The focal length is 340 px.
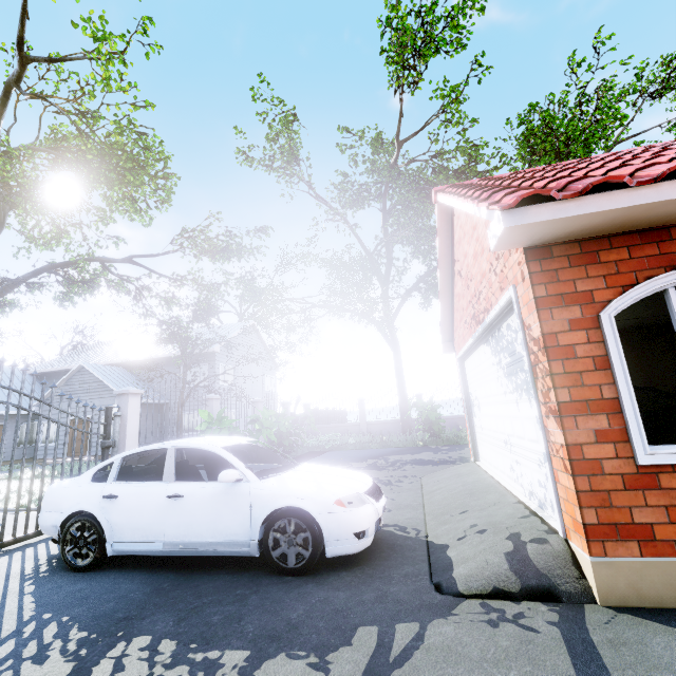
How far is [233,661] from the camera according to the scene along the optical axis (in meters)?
2.37

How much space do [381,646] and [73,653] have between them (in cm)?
236

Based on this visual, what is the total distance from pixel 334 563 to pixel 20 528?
21.7 feet

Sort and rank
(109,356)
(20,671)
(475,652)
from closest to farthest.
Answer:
(475,652), (20,671), (109,356)

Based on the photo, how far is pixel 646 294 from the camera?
10.1ft

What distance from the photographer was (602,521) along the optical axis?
2797 millimetres

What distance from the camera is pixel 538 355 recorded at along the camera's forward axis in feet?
10.9

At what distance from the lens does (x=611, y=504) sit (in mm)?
2809

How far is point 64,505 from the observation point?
4359 millimetres

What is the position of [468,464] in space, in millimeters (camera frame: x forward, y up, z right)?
(7898, -2950, 3048)

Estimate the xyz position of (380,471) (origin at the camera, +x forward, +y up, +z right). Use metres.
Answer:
(9.69, -3.83, 1.23)

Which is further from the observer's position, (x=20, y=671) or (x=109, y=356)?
(x=109, y=356)

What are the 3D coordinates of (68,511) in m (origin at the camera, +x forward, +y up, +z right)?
(4.29, -2.21, -3.43)

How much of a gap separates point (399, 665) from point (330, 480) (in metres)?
2.05

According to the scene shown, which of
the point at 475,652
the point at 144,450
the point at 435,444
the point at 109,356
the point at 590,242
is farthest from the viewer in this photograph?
the point at 109,356

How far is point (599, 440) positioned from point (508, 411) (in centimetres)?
214

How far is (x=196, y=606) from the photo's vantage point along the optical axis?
313 centimetres

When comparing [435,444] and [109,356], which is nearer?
[435,444]

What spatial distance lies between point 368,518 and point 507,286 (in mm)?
3127

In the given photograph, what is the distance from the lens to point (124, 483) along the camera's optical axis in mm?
4316

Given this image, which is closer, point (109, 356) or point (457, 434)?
point (457, 434)

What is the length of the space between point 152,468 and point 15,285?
10735 mm

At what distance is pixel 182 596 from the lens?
11.0 ft
